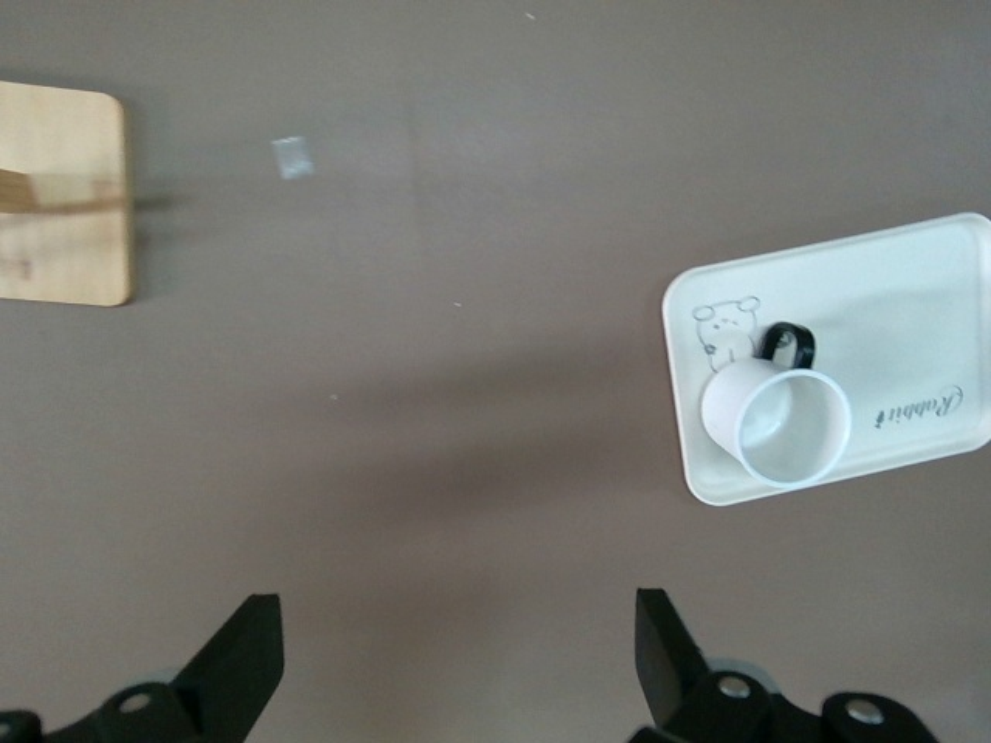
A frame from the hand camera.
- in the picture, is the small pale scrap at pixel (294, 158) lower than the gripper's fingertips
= no
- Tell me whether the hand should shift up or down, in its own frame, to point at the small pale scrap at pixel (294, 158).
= up
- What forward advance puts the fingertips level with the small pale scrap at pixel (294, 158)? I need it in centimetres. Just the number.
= 32.4
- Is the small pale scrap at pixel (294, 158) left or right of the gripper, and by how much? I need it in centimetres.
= 15.2 to the left
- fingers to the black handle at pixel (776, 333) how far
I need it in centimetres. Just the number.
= 44.1
